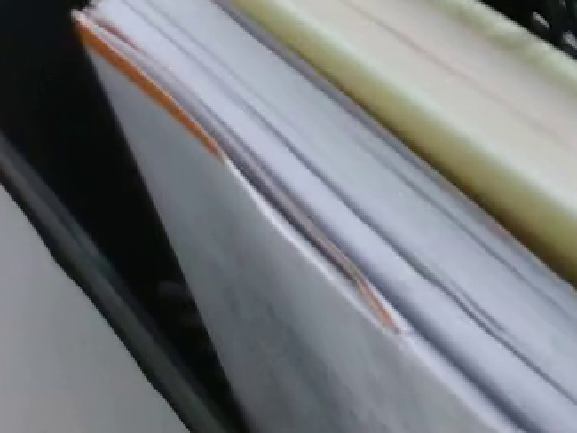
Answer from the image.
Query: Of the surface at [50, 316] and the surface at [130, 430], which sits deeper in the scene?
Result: the surface at [130, 430]
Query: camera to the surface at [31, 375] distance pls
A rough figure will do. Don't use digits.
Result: thirty-eight centimetres
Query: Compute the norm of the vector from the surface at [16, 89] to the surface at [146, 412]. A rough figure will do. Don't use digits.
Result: sixteen centimetres
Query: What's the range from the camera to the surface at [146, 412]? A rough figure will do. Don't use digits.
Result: forty-three centimetres
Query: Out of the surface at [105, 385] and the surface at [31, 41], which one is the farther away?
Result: the surface at [105, 385]
